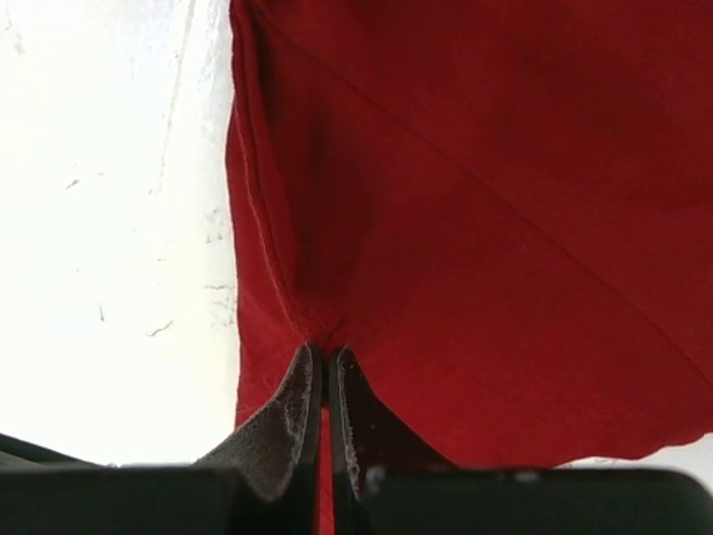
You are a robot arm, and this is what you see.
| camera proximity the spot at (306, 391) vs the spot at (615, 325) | spot at (306, 391) |
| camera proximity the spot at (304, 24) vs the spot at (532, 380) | spot at (304, 24) |
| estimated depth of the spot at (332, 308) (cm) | 19 |
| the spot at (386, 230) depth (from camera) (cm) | 19 |
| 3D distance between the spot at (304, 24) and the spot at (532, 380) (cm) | 14 |
